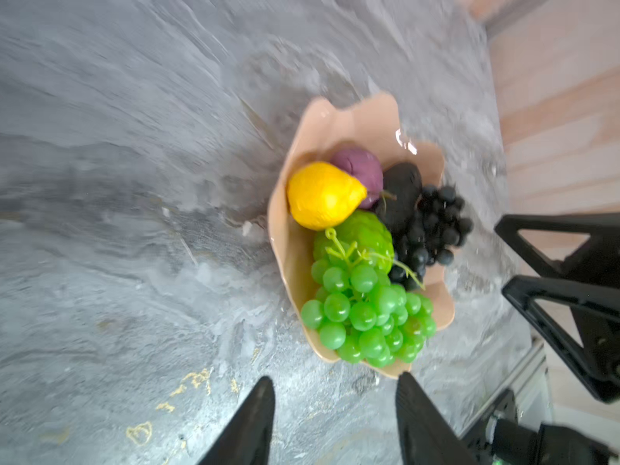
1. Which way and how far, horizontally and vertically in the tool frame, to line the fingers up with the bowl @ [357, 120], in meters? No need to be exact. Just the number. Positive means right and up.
[0.03, 0.07]
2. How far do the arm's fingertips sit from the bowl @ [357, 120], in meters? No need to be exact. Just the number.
0.24
